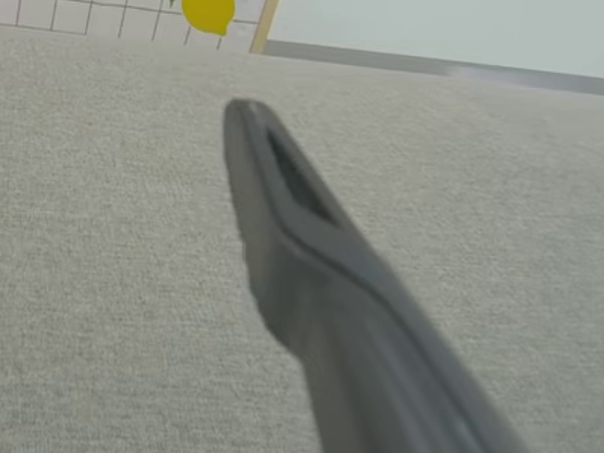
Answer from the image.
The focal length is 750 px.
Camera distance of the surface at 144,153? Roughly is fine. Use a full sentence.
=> From the lens, the surface at 144,153 is about 36 cm away.
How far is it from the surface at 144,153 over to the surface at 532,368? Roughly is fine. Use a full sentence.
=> The actual distance between the surface at 144,153 and the surface at 532,368 is close to 18 cm.
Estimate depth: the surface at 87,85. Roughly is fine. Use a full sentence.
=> Relative to the camera, the surface at 87,85 sits at a depth of 40 cm.
